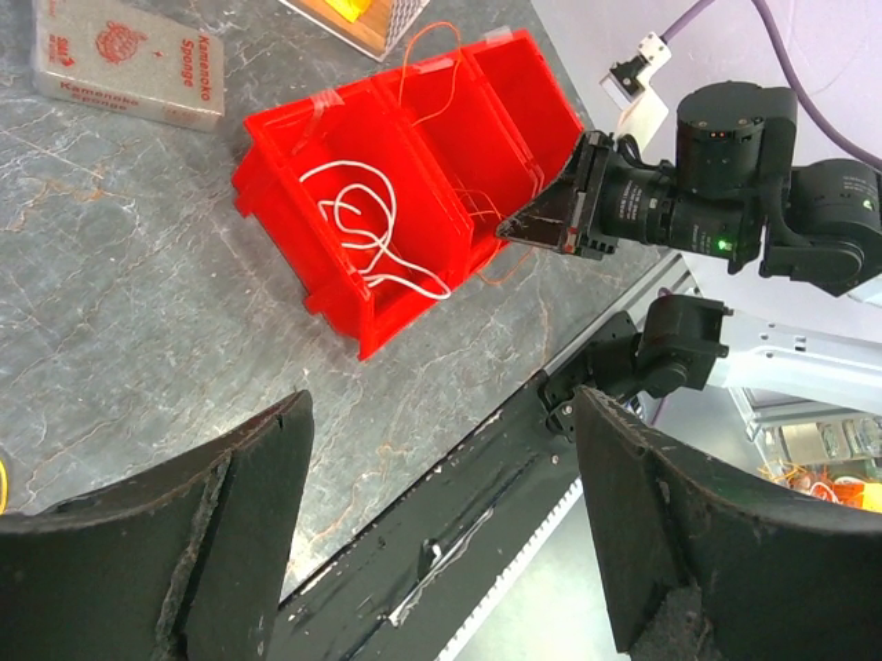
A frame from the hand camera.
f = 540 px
How far does the hand need to go straight ahead to be even with the red plastic tray located at [470, 161]? (Unit: millimeters) A rough figure will do. 392
Is the target, the red plastic tray located at [470, 161], left or right of where the fingers are? right
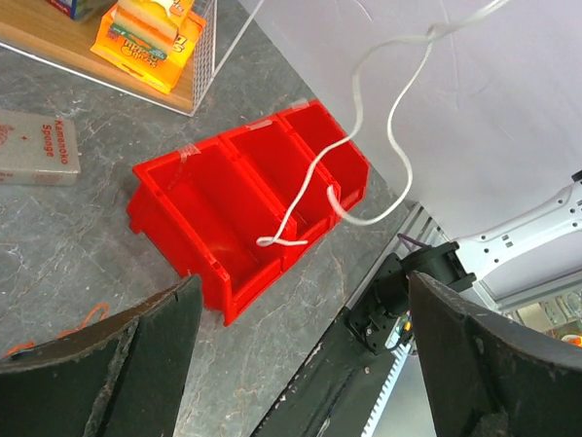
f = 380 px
How far does the hand need to go straight ahead to be even with the red plastic tray located at [204, 203]? (Unit: millimeters) A rough figure will do. 261
Is the target, the red plastic tray located at [204, 203], left or right of where the fingers are? left
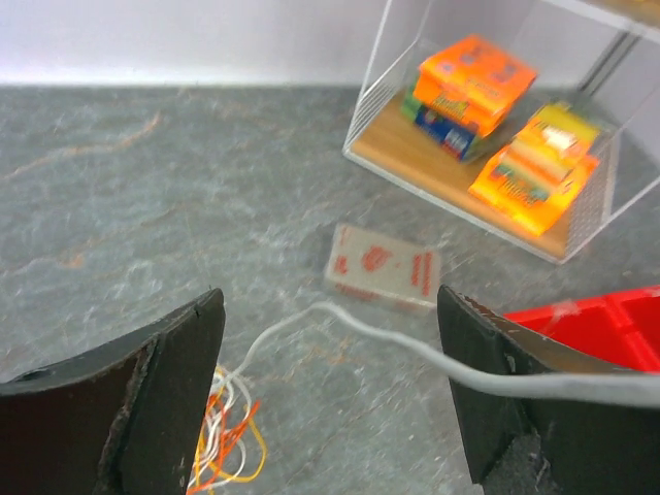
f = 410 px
How far does the hand need to go straight ahead to be even with the red plastic tray located at [613, 327]? (Unit: millimeters) A rough figure will do. 88
Is the target, the red plastic tray located at [613, 327], left or right of where the fingers are? right
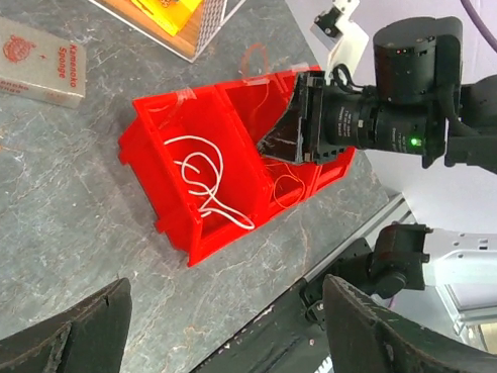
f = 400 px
How far does the hand need to go straight ahead to be even with the red plastic tray located at [232, 113]? (Unit: millimeters) A rough figure will do. 335
